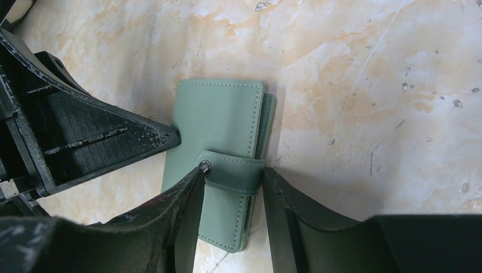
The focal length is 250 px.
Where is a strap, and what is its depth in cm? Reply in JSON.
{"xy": [235, 176], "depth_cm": 14.6}
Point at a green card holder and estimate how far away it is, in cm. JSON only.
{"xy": [223, 114], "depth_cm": 15.6}
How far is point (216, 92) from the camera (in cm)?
16.0
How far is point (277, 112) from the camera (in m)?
0.152
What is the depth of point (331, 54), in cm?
13.6
